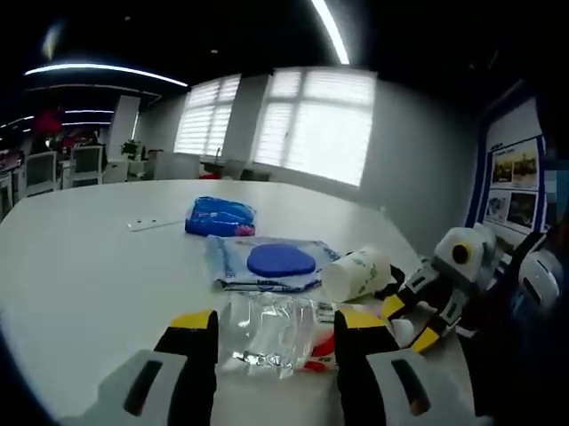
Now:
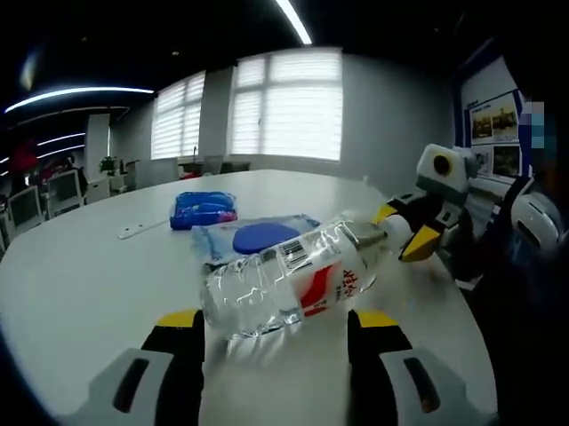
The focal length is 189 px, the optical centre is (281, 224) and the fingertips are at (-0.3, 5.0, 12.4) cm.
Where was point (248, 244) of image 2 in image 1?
[263, 266]
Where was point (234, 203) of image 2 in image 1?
[254, 218]
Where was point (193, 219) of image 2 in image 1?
[210, 227]
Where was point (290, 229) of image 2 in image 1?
[306, 256]
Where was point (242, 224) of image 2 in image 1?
[259, 242]
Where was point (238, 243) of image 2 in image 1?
[253, 262]
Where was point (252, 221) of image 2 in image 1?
[269, 240]
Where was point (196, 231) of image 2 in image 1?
[212, 240]
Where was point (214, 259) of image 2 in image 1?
[227, 276]
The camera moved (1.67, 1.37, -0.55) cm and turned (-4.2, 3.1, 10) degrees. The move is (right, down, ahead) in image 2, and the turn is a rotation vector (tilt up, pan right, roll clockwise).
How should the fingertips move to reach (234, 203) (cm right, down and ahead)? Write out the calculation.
Same point in image 1: (254, 218)
Lens distortion: small
Without the rotation = (254, 218) rotated by (4.2, -3.1, -10) degrees = (242, 210)
Parallax in x = 242 - 234 = 8 px, too small to triangulate
Depth ≈ 35.7 cm
Right of the camera ≈ -9.2 cm
Down from the camera ≈ -4.1 cm
Offset = (right, down, depth) - fingertips = (-9.2, -4.1, 35.7) - (-0.3, 5.0, 12.4) = (-8.9, -9.1, 23.3) cm
Between the fingers? no
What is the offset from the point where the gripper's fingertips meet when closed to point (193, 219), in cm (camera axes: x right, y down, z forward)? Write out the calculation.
Same point in image 1: (210, 227)
Lens distortion: small
Without the rotation = (210, 227) rotated by (4.2, -3.1, -10) degrees = (199, 227)
Parallax in y = 227 - 219 = 8 px, too small to triangulate
Depth ≈ 32.1 cm
Right of the camera ≈ -16.3 cm
Down from the camera ≈ -1.0 cm
Offset = (right, down, depth) - fingertips = (-16.3, -1.0, 32.1) - (-0.3, 5.0, 12.4) = (-16.0, -6.0, 19.7) cm
Between the fingers? no
